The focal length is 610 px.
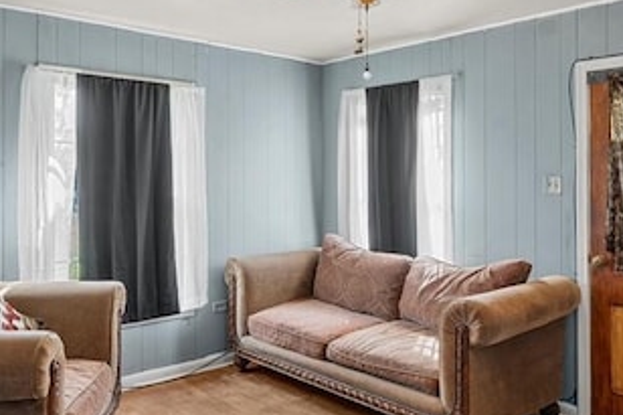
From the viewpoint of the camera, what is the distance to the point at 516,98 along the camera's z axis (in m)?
3.85

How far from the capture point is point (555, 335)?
11.5 feet

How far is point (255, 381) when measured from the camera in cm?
441

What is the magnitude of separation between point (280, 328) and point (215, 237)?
3.15 ft

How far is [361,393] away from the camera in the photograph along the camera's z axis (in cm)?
358

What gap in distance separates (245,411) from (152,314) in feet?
3.34

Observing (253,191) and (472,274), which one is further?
(253,191)

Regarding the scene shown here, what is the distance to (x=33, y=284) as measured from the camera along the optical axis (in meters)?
3.53

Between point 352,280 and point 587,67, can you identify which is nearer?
point 587,67

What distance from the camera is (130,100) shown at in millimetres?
4246

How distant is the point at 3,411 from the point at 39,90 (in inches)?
84.3

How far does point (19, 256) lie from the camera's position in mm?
3844

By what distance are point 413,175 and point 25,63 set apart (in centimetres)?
267

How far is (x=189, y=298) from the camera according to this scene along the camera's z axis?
4.56 meters

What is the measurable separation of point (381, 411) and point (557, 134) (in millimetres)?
1948

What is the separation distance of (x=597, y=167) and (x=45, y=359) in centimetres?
296

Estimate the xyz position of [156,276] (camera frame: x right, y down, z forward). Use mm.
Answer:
(-1069, 475, 4418)

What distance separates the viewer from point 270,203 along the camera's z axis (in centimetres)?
509

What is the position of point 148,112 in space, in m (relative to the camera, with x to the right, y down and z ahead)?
(-1.12, -0.66, 4.32)

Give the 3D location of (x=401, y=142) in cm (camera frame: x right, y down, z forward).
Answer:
(70, -50, 462)

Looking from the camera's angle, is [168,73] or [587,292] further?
[168,73]
